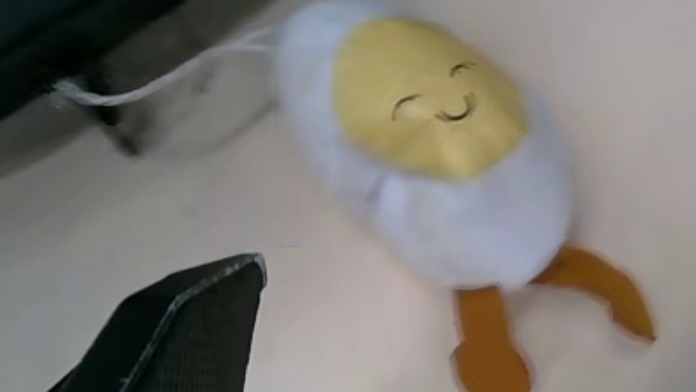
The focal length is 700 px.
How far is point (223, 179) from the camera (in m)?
0.185
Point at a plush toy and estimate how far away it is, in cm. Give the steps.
Location: (426, 140)
Edges: (383, 237), (551, 123)
Apparent span = √((551 − 383)² + (237 − 123)²) = 203 px
Physical span ≈ 5.2 cm
Distance from the camera = focal length × physical span ÷ apparent span = 700 × 5.2 ÷ 203 = 17.9 cm
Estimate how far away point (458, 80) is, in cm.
16.7
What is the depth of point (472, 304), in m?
0.172
